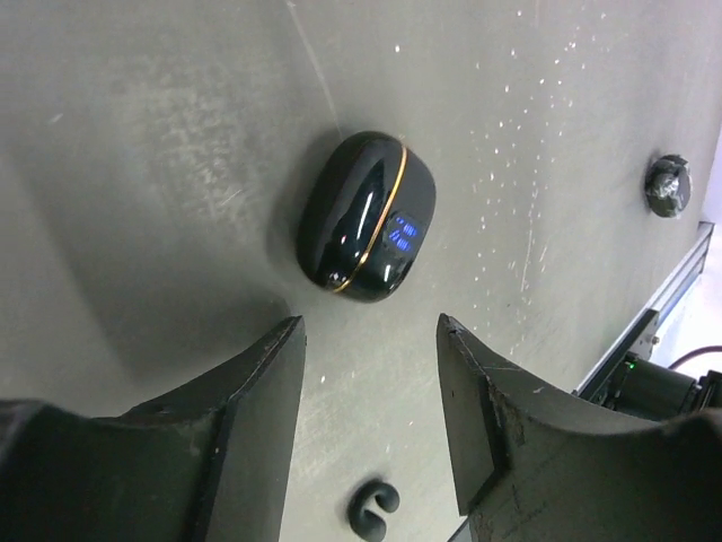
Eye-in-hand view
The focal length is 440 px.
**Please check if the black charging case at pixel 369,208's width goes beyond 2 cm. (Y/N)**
Y

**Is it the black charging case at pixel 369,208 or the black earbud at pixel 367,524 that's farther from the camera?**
The black earbud, it's more distant.

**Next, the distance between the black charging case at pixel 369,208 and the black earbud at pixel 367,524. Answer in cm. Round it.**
15 cm or so.

